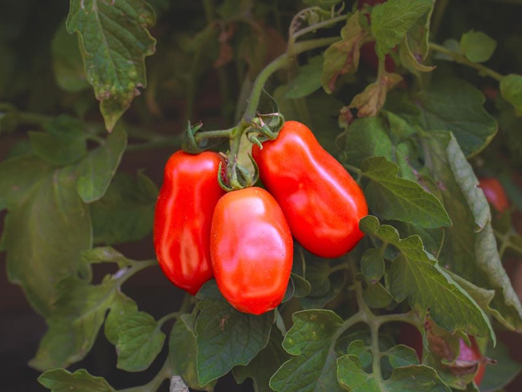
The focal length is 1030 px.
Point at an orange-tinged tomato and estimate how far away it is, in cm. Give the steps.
Location: (250, 249)
Opposite edges: (245, 188), (257, 313)
Span in the image = sqrt((257 - 245)**2 + (313 - 188)**2) = 126 px
Real span ~ 6.3 cm
Depth = focal length * real span / span in the image = 1030 * 6.3 / 126 = 51.5 cm
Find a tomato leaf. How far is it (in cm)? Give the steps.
Location: (427, 283)
Opposite edges: (362, 219), (494, 338)
Span in the image = sqrt((494 - 362)**2 + (338 - 219)**2) = 178 px
Real span ~ 9.1 cm
Depth = focal length * real span / span in the image = 1030 * 9.1 / 178 = 52.7 cm
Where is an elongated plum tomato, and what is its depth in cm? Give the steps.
Location: (186, 217)
Opposite edges: (181, 288), (192, 155)
Span in the image = sqrt((192 - 181)**2 + (288 - 155)**2) = 133 px
Real span ~ 7.1 cm
Depth = focal length * real span / span in the image = 1030 * 7.1 / 133 = 55.0 cm
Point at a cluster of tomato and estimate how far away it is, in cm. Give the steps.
Location: (256, 219)
Opposite edges: (156, 250), (357, 185)
Span in the image = sqrt((357 - 156)**2 + (250 - 185)**2) = 211 px
Real span ~ 11.2 cm
Depth = focal length * real span / span in the image = 1030 * 11.2 / 211 = 54.7 cm
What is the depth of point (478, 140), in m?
0.624
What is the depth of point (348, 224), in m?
0.551
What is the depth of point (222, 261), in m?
0.517
